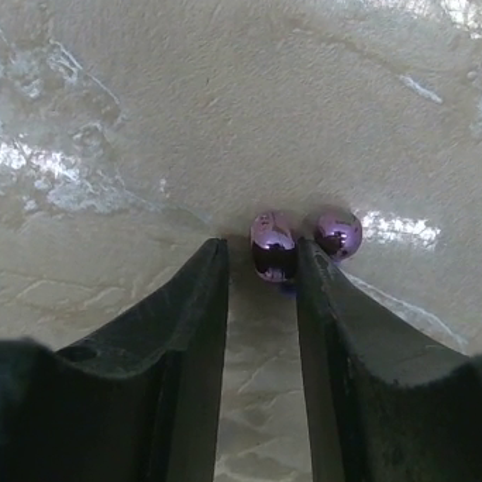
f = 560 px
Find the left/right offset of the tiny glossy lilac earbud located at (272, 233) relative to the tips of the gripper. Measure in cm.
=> Right 0.3 cm
